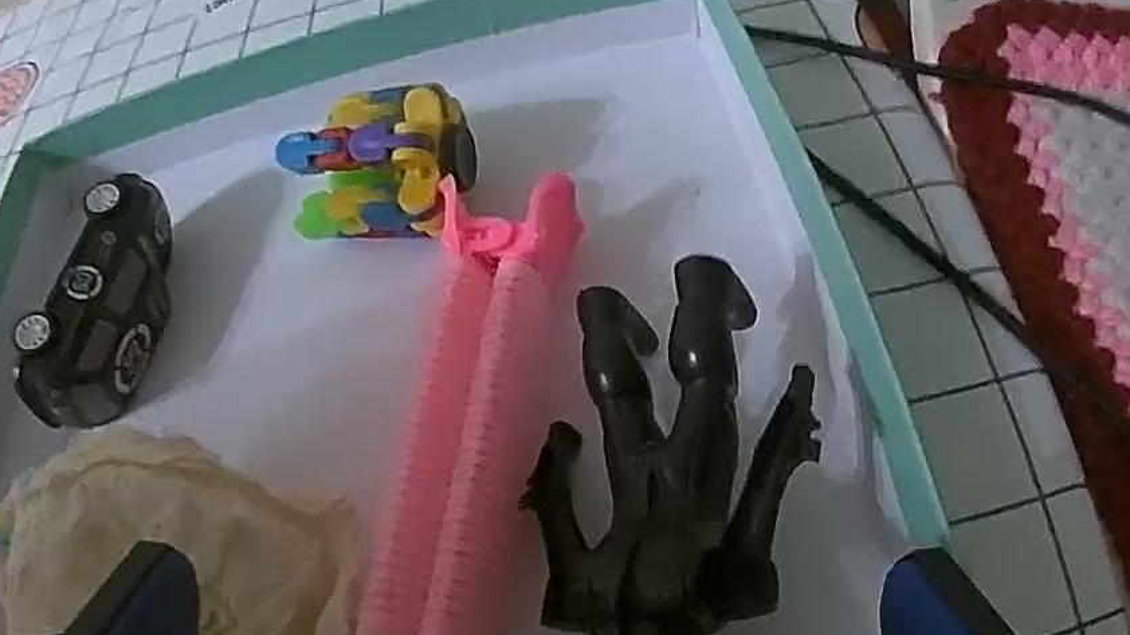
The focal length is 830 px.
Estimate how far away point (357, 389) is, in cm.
19.1
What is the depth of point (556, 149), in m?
0.222
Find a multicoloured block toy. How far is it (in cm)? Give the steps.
Location: (381, 164)
Edges: (284, 169), (475, 158)
Apparent size = √((475 − 284)² + (169 − 158)²) = 191 px
True size ≈ 4.7 cm
Distance = focal length × true size / apparent size = 830 × 4.7 / 191 = 20.4 cm
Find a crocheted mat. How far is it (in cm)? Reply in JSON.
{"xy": [1123, 193], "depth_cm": 19.0}
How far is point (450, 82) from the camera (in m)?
0.244
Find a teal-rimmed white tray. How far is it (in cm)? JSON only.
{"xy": [835, 287], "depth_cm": 15.4}
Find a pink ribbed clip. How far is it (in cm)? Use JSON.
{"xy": [469, 420], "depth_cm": 15.5}
